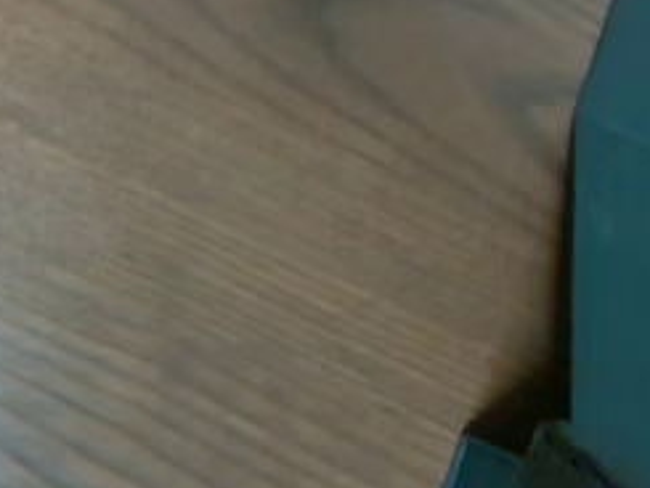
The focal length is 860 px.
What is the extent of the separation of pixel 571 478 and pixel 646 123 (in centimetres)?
39.7

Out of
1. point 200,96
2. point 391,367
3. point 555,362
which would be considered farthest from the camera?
point 555,362

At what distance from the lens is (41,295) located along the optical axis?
1.198 feet

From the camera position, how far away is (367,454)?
0.415 metres

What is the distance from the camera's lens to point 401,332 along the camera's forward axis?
42.0cm

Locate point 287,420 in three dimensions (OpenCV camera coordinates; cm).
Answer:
(-1.9, 7.9, 40.3)

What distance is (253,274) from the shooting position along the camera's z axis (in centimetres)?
39.6

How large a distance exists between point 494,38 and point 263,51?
0.381ft

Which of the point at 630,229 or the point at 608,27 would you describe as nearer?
the point at 630,229

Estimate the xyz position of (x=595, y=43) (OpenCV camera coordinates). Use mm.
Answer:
(132, -101, 452)

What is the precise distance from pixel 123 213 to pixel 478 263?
0.561 ft

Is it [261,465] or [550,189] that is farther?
[550,189]

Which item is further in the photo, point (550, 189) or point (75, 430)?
point (550, 189)

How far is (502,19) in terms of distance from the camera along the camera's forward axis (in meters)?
0.436

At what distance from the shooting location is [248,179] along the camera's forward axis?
395 mm

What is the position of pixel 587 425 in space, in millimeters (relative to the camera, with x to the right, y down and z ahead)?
(98, 69, 366)

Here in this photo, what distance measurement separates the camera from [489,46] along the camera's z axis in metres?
0.434

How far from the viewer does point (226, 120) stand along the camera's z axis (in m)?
0.391

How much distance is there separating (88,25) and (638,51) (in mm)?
273

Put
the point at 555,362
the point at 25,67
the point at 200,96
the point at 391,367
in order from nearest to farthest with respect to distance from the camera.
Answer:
1. the point at 25,67
2. the point at 200,96
3. the point at 391,367
4. the point at 555,362

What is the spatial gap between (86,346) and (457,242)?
181mm

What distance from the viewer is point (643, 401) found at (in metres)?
0.384

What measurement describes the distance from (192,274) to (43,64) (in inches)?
4.53
